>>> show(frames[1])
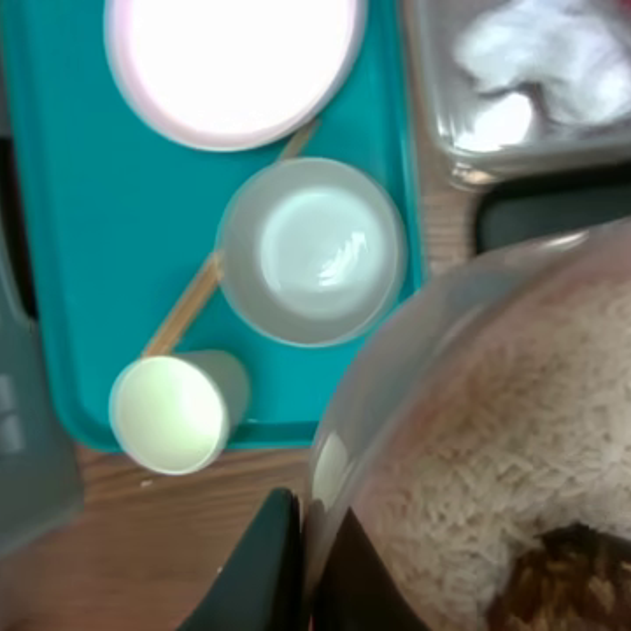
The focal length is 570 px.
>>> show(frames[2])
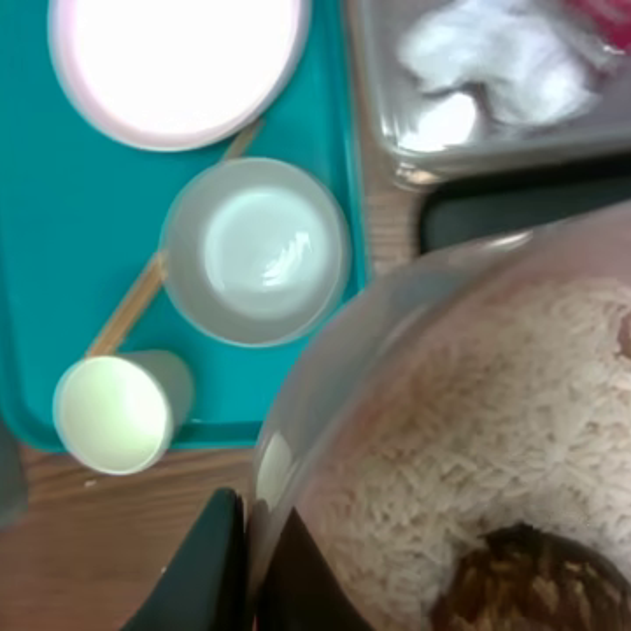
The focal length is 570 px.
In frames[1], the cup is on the left.
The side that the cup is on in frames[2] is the left.
